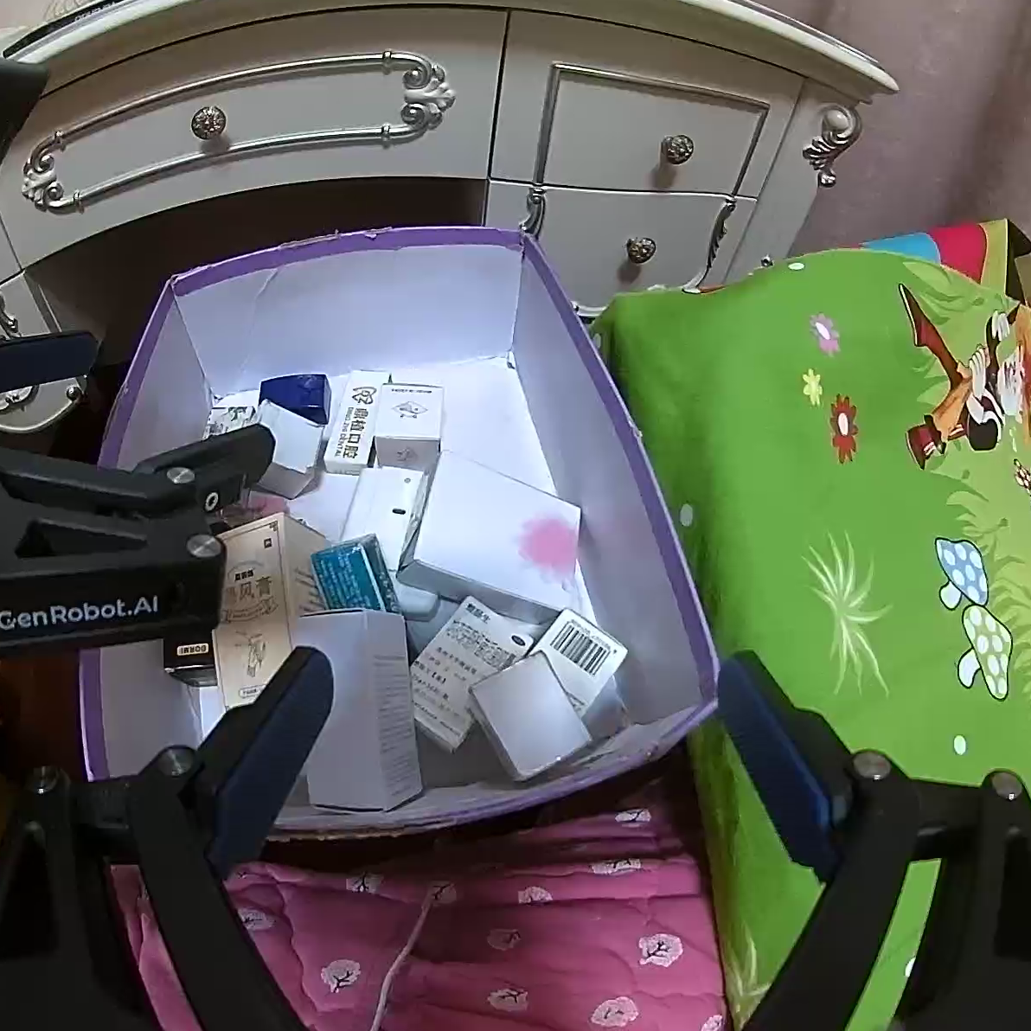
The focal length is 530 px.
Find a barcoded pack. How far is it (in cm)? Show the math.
Pixel: (584, 649)
Opposite edges: (544, 632), (606, 685)
Span in the image = √((606 - 544)² + (685 - 632)²) = 82 px
Actual span ≈ 4.0 cm
Depth = focal length × actual span / span in the image = 530 × 4.0 / 82 = 25.9 cm
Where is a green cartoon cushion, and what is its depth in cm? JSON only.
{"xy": [908, 528], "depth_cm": 23.0}
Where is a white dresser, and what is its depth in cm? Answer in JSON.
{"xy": [346, 139], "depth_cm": 32.2}
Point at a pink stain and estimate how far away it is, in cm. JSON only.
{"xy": [550, 545], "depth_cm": 28.3}
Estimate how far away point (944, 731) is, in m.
0.173
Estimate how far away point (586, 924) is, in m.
0.174
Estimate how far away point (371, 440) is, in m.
0.331
